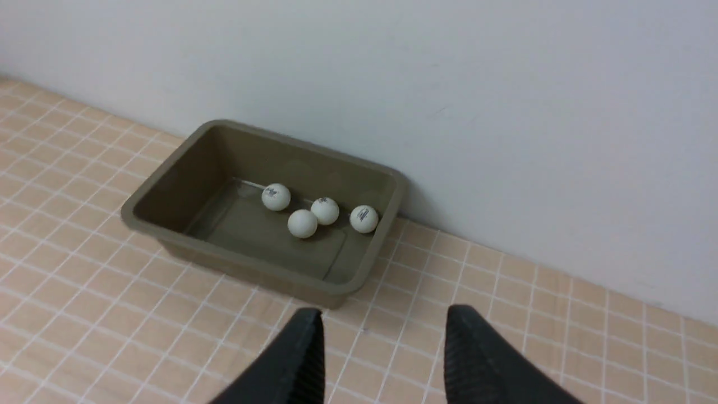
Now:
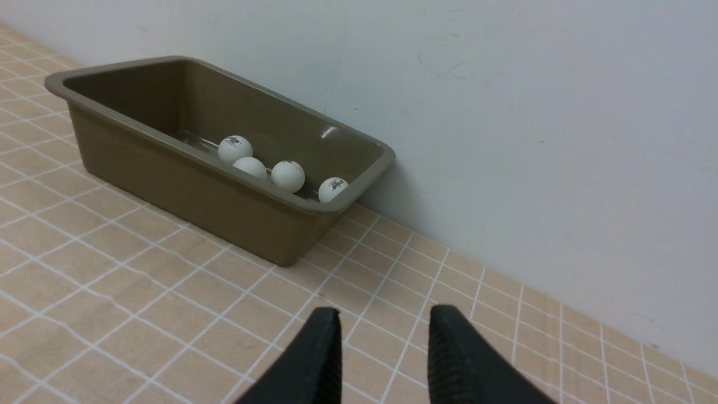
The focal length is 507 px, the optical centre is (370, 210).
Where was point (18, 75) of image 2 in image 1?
[92, 157]
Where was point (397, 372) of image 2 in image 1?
[429, 389]
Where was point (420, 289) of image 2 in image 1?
[445, 299]
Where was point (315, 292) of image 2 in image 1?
[360, 327]
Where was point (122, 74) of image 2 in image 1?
[173, 171]
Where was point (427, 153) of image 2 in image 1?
[436, 173]
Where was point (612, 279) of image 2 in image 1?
[613, 258]
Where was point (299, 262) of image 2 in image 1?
[346, 302]
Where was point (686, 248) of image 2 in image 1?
[675, 237]
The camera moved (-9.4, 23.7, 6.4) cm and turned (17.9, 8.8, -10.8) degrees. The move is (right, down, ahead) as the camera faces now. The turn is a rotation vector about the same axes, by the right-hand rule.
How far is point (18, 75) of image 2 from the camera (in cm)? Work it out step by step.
Same point in image 1: (92, 157)
Lens distortion: small
Corrected for the turn = (92, 157) rotated by (-17.9, -8.8, 10.8) degrees = (-18, 254)
Parallax in y = 254 − 75 = 179 px
Pixels from centre = 254 − 210 = 44 px
Depth = (focal length × move down − pixels from centre × move ahead) / parallax = (507 × 23.7 − 44 × 6.4) / 179 = (12015.9 − 281.6) / 179 = 11734.3 / 179 = 65.6 cm
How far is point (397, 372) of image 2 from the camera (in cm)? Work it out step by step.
Same point in image 1: (429, 389)
Lens distortion: small
Corrected for the turn = (429, 389) rotated by (-17.9, -8.8, 10.8) degrees = (296, 598)
Parallax in y = 598 − 372 = 226 px
Pixels from centre = 598 − 210 = 388 px
Depth = (focal length × move down − pixels from centre × move ahead) / parallax = (507 × 23.7 − 388 × 6.4) / 226 = (12015.9 − 2483.2) / 226 = 9532.7 / 226 = 42.2 cm
